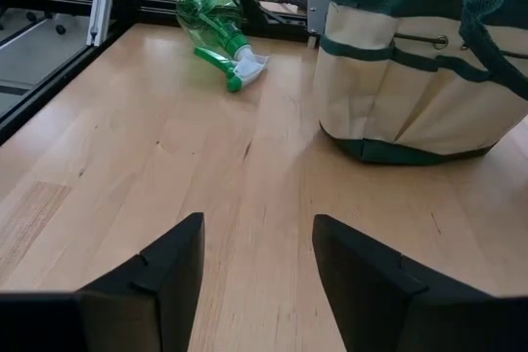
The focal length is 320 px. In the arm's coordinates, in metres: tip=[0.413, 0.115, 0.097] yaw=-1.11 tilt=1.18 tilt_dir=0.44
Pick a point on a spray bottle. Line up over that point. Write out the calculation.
Spray bottle: at (215, 34)
Spot straight below the gripper: (244, 344)
Error right in the image ≈ -0.032 m
Error up in the image ≈ 0.378 m
Image right, in the arm's axes = (cos(yaw), sin(yaw)) = (cos(-1.11), sin(-1.11)) = (0.445, -0.896)
Image up, in the arm's axes = (-sin(yaw), cos(yaw)) = (0.896, 0.445)
Move = error right × image right + error up × image up = -0.032 × (0.445, -0.896) + 0.378 × (0.896, 0.445) = (0.324, 0.197) m
Target = tip + move = (0.413, 0.115) + (0.324, 0.197) = (0.737, 0.312) m
Length of the move = √(0.324² + 0.197²) = 0.379 m
Lined up already (within 0.02 m)? 0.379 ≥ 0.02, so no
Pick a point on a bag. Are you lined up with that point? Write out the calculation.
Bag: at (420, 88)
Spot straight below the gripper: (244, 344)
Error right in the image ≈ 0.140 m
Error up in the image ≈ 0.164 m
Image right, in the arm's axes = (cos(yaw), sin(yaw)) = (cos(-1.11), sin(-1.11)) = (0.445, -0.896)
Image up, in the arm's axes = (-sin(yaw), cos(yaw)) = (0.896, 0.445)
Move = error right × image right + error up × image up = 0.140 × (0.445, -0.896) + 0.164 × (0.896, 0.445) = (0.209, -0.052) m
Target = tip + move = (0.413, 0.115) + (0.209, -0.052) = (0.622, 0.063) m
Length of the move = √(0.209² + (-0.052)²) = 0.215 m
Lined up (within 0.02 m)? 0.215 ≥ 0.02, so no
